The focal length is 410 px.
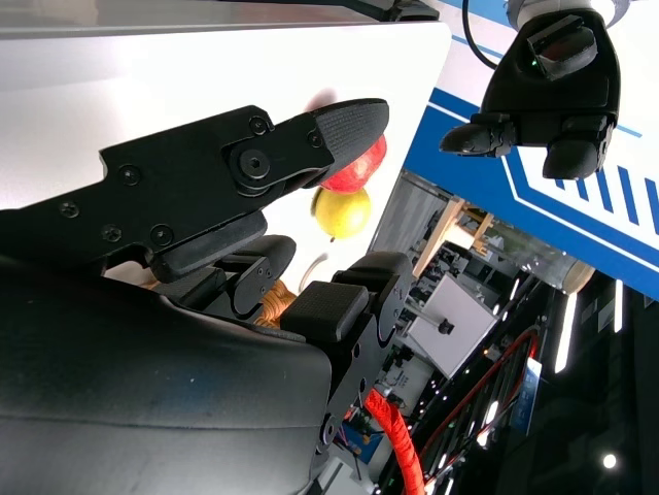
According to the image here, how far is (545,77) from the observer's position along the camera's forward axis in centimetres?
30.1

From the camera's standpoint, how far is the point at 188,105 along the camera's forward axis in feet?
0.796

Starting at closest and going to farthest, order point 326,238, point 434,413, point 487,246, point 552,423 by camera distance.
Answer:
point 326,238 < point 487,246 < point 552,423 < point 434,413

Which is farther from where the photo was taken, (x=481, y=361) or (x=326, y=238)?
(x=481, y=361)

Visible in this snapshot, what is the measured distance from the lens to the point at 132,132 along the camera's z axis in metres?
0.220

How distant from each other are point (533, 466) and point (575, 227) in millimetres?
3513

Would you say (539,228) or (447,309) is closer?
(539,228)

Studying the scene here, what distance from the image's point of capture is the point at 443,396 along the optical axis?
18.153ft

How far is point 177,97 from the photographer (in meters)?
0.233

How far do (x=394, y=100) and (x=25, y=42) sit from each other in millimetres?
445

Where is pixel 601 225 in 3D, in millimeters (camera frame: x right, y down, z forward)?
(759, -71, 1132)

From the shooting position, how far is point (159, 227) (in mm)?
80

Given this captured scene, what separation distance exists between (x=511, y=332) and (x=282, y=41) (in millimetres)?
6127

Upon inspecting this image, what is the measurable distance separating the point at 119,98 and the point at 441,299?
6.485 ft

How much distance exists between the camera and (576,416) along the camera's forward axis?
370.9 centimetres

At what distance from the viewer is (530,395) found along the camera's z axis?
4313 millimetres

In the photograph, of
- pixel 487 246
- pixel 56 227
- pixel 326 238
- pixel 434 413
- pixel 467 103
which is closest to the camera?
pixel 56 227

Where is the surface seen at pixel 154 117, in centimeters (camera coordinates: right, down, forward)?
(-10.0, -7.5, 22.7)

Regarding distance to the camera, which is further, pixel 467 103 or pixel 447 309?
pixel 447 309

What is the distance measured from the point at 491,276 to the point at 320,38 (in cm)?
615.2

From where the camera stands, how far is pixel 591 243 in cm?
118.0

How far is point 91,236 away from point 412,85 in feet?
1.852

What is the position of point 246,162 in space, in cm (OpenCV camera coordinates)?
(-1.8, -1.9, 8.8)
